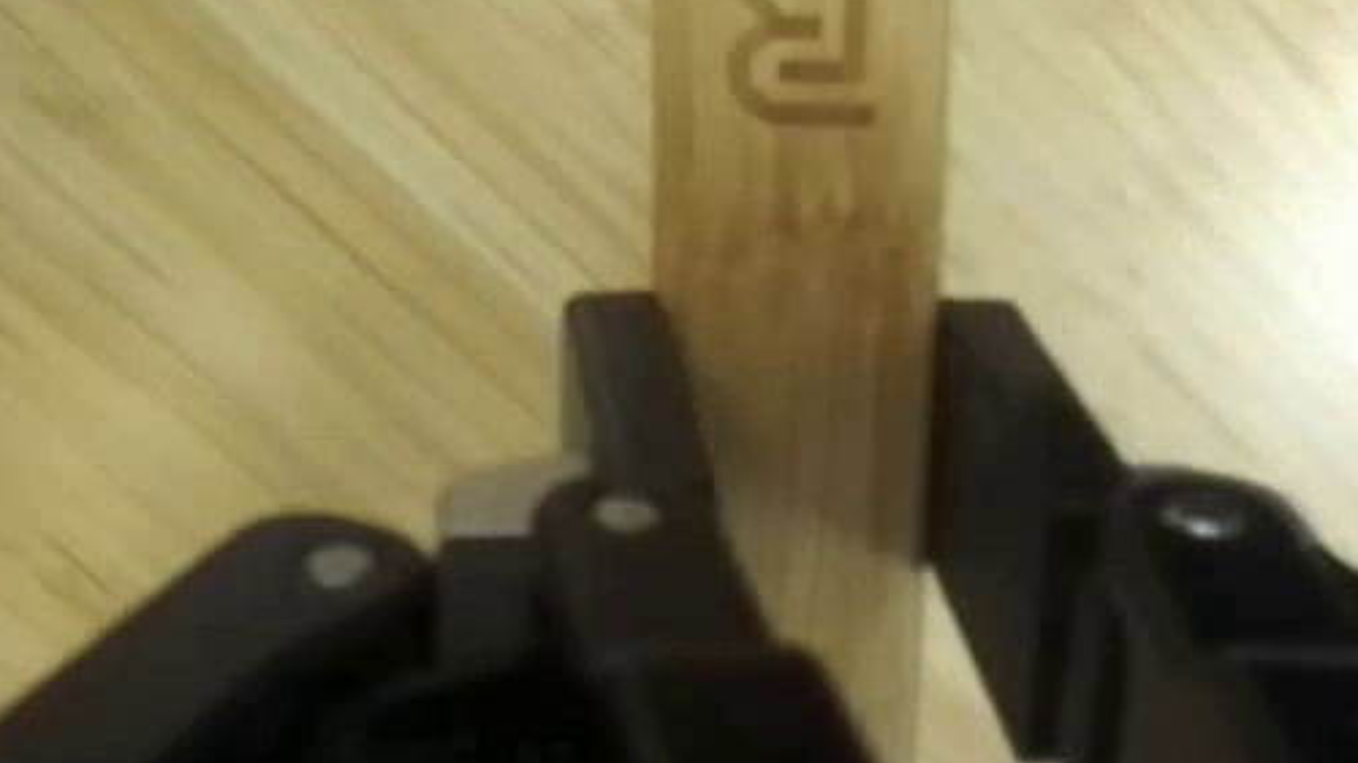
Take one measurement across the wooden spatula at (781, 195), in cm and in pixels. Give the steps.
True size ≈ 2.3 cm
Opposite edges: (655, 195), (941, 195)
Apparent size = 941 − 655 = 286 px
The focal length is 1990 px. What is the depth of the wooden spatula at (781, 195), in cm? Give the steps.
Distance = focal length × true size ÷ apparent size = 1990 × 2.3 ÷ 286 = 16.0 cm
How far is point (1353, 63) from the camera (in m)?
0.313
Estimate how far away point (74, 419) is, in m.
0.323
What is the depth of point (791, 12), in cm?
15.7
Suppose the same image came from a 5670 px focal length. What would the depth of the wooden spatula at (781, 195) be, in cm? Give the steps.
Distance = focal length × true size ÷ apparent size = 5670 × 2.3 ÷ 286 = 45.6 cm
